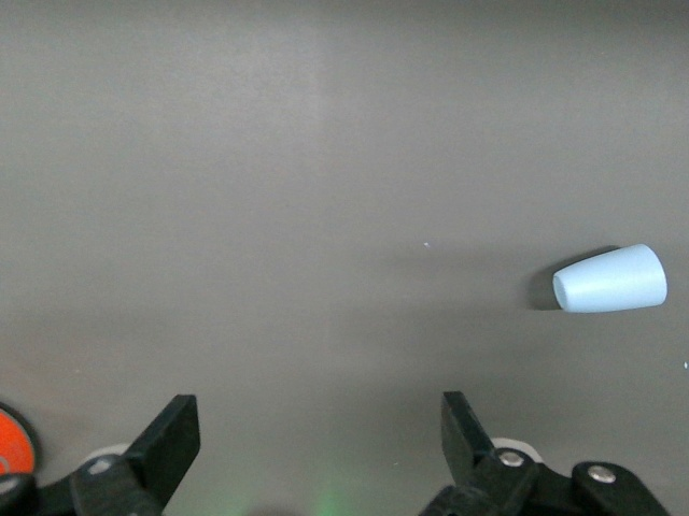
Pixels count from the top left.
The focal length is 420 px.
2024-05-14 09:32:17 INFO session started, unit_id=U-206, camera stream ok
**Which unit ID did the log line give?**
The log line gives unit ID U-206.

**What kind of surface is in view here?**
It's a plain, smooth grey surface with a slight sheen.

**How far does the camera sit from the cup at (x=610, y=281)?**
0.503 m.

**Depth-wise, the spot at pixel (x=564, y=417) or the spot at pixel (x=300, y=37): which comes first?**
The spot at pixel (x=300, y=37).

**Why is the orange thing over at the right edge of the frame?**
It's at the left edge, not the right.

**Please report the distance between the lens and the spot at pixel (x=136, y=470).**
0.112 m.

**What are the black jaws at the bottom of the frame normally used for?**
They're gripper fingers, used to grasp and hold objects.

